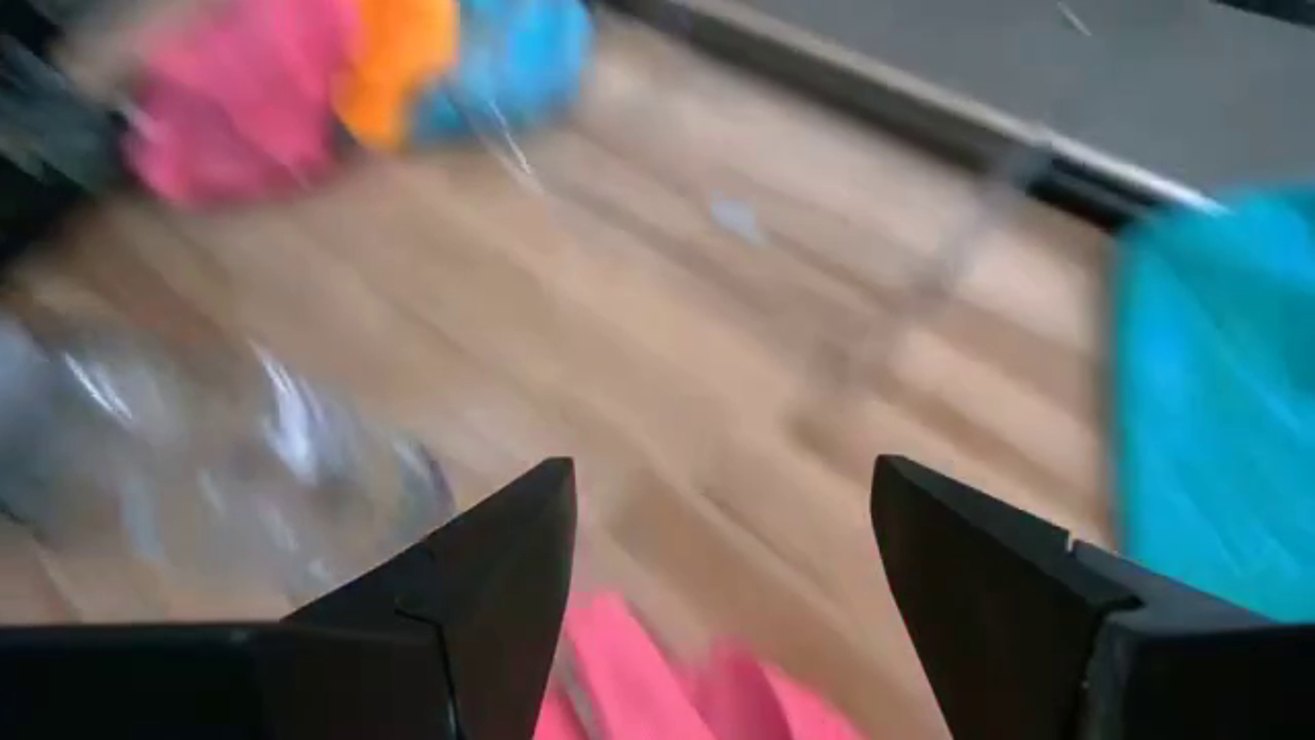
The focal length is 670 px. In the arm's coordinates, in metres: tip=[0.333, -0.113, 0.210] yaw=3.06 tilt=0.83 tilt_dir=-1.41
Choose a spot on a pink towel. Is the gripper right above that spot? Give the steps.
Pink towel: at (728, 699)
Spot straight below the gripper: (815, 614)
Error right in the image ≈ -0.038 m
Error up in the image ≈ -0.034 m
Image right, in the arm's axes = (cos(yaw), sin(yaw)) = (cos(3.06), sin(3.06)) = (-0.997, 0.082)
Image up, in the arm's axes = (-sin(yaw), cos(yaw)) = (-0.082, -0.997)
Move = error right * image right + error up * image up = -0.038 * (-0.997, 0.082) + (-0.034) * (-0.082, -0.997) = (0.041, 0.031) m
New position = tip + move = (0.333, -0.113) + (0.041, 0.031) = (0.374, -0.082) m
Length of the move = sqrt(0.041^2 + 0.031^2) = 0.051 m
Lined up (within 0.02 m)? 0.051 >= 0.02, so no
